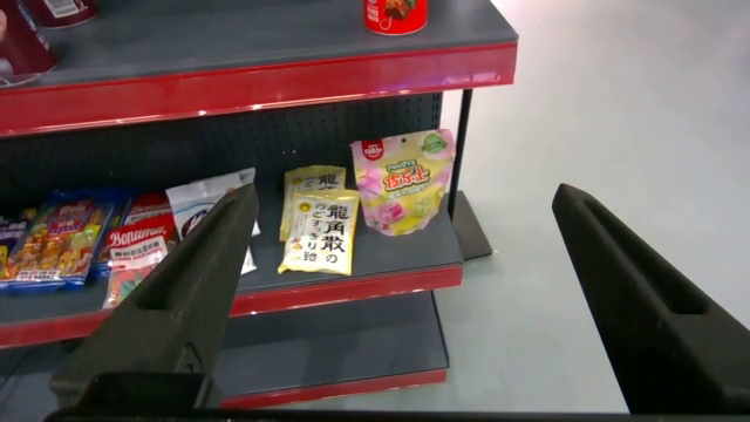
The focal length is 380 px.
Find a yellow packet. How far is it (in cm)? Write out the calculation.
Position in the image: (319, 250)
Opposite edges: (291, 228), (352, 235)
Span in the image = √((352 - 291)² + (235 - 228)²) = 61 px
Actual span ≈ 11.9 cm
Distance from the camera = focal length · actual span / span in the image = 380 · 11.9 / 61 = 74.1 cm
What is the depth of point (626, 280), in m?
0.09
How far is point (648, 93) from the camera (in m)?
1.85
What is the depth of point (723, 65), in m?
2.00
